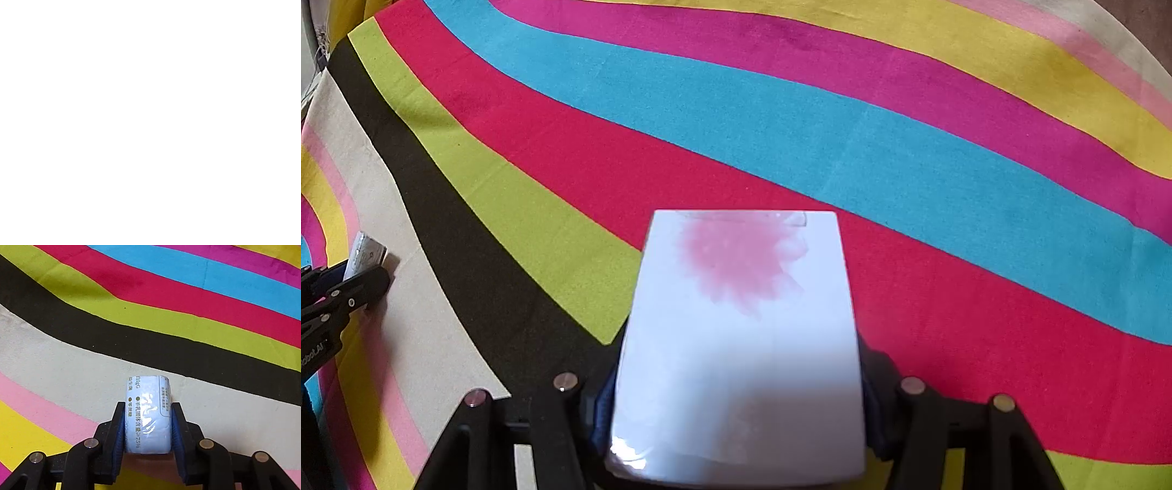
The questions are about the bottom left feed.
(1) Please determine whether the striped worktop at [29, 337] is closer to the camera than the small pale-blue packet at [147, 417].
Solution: No.
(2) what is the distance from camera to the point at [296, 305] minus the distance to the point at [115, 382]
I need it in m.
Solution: 0.066 m.
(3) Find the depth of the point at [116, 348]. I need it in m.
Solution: 0.171 m.
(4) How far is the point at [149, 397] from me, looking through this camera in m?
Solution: 0.109 m.
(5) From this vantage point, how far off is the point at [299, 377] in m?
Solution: 0.151 m.
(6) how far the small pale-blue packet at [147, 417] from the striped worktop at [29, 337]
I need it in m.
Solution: 0.155 m.
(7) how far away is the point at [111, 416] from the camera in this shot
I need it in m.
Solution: 0.131 m.
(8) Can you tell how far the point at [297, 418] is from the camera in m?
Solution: 0.125 m.
